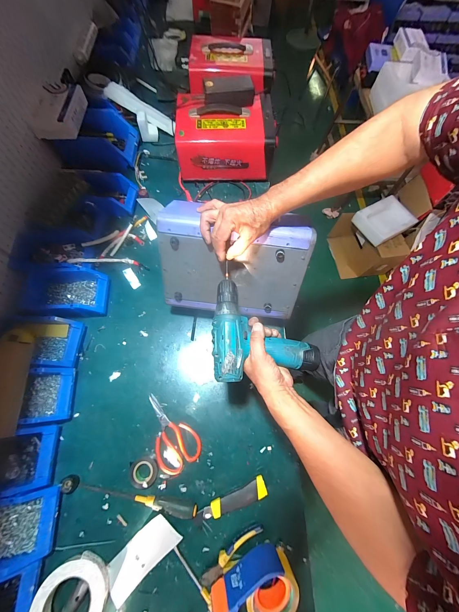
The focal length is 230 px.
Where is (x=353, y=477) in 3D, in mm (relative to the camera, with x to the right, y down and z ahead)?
(153, 211, 284)

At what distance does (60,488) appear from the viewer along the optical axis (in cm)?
48.8

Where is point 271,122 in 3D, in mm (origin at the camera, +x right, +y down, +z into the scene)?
(130, -567, 713)

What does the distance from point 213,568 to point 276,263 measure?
642 millimetres

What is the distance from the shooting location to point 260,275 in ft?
1.68

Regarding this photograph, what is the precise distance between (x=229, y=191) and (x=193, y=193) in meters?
0.13

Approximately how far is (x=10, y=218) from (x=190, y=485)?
0.80 meters

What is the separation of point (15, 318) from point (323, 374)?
2.871 ft

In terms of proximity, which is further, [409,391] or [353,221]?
[353,221]

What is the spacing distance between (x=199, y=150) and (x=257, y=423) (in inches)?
31.00

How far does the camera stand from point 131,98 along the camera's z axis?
809mm

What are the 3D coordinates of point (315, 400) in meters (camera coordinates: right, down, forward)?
(0.379, 0.417, 1.015)

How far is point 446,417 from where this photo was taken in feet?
0.58

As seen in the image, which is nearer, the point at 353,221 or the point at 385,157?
the point at 385,157

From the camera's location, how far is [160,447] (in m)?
0.54

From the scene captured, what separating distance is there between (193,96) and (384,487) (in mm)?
998

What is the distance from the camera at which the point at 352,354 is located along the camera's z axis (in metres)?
0.37

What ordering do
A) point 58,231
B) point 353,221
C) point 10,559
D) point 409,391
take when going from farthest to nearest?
point 353,221, point 58,231, point 10,559, point 409,391

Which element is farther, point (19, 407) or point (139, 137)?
point (139, 137)

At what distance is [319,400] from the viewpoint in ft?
3.35

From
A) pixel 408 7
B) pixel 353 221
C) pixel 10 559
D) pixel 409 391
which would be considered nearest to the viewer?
pixel 409 391

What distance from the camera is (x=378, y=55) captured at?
1210 mm

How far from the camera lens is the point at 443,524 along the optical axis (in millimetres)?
180
